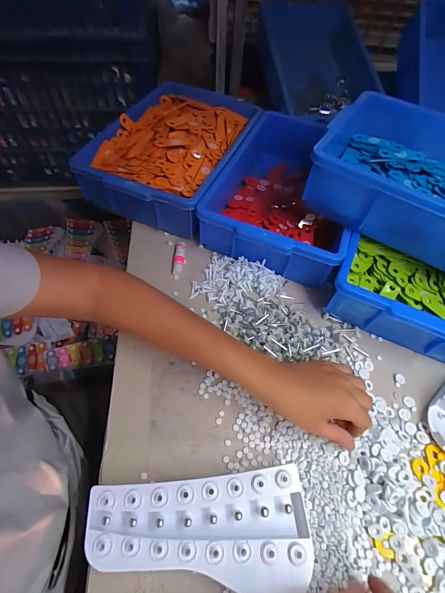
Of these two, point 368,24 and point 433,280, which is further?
point 368,24

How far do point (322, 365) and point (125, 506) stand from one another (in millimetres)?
274

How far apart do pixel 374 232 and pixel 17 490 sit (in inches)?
22.27

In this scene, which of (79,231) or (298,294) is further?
(79,231)

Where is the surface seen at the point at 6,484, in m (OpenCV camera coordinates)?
(-0.228, 0.199, 0.318)

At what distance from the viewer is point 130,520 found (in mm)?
315

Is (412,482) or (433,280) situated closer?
(412,482)

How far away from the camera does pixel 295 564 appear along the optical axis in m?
0.30

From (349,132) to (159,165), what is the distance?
0.36 meters

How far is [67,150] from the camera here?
970 mm

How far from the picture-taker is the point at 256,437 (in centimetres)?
39.6

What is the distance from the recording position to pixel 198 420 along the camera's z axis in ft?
1.32

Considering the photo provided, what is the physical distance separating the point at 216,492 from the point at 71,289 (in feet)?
0.93

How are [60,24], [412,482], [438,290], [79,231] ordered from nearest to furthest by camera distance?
[412,482] → [438,290] → [60,24] → [79,231]

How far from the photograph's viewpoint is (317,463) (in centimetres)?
37.8

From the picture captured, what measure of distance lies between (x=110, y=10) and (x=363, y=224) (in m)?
0.77

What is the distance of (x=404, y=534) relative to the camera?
1.123 ft

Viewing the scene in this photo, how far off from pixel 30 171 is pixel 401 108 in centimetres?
108.6

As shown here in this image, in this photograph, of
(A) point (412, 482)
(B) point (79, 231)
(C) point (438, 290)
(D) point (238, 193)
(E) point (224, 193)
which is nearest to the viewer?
(A) point (412, 482)

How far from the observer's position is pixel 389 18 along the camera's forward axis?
1.11m

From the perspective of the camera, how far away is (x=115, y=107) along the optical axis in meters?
0.87

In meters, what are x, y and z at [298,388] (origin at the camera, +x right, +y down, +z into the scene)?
(0.088, 0.106, 0.348)

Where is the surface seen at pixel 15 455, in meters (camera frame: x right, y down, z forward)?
(-0.233, 0.179, 0.340)
